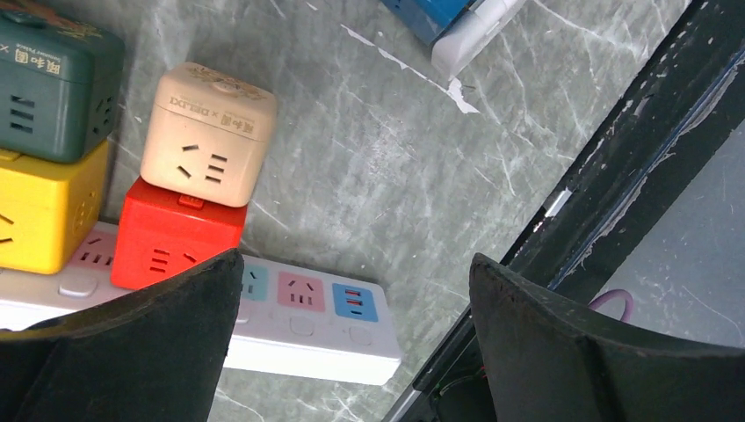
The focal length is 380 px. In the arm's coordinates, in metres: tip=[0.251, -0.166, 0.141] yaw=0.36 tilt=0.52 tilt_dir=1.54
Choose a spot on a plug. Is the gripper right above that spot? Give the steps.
Plug: pixel (213, 118)
Where the gripper would land: (323, 164)
Error right in the picture ≈ -0.058 m
Error up in the picture ≈ 0.043 m
Picture right, in the arm's axes = (cos(yaw), sin(yaw)) = (cos(0.36), sin(0.36)) = (0.936, 0.352)
Picture up, in the arm's axes = (-sin(yaw), cos(yaw)) = (-0.352, 0.936)
Move = error right × picture right + error up × picture up = -0.058 × (0.936, 0.352) + 0.043 × (-0.352, 0.936) = (-0.069, 0.020) m
New position = tip + move = (0.251, -0.166) + (-0.069, 0.020) = (0.182, -0.146) m
Length of the move = √((-0.069)² + 0.020²) = 0.072 m
Lined up (within 0.02 m)? 0.072 ≥ 0.02, so no
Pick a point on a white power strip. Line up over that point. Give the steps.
White power strip: pixel (314, 331)
Where the gripper would land: (323, 164)
Error right in the picture ≈ -0.016 m
Error up in the picture ≈ -0.094 m
Picture right, in the arm's axes = (cos(yaw), sin(yaw)) = (cos(0.36), sin(0.36)) = (0.936, 0.352)
Picture up, in the arm's axes = (-sin(yaw), cos(yaw)) = (-0.352, 0.936)
Move = error right × picture right + error up × picture up = -0.016 × (0.936, 0.352) + (-0.094) × (-0.352, 0.936) = (0.018, -0.094) m
New position = tip + move = (0.251, -0.166) + (0.018, -0.094) = (0.269, -0.260) m
Length of the move = √(0.018² + (-0.094)²) = 0.096 m
Lined up before the move (within 0.02 m)? 0.096 ≥ 0.02, so no
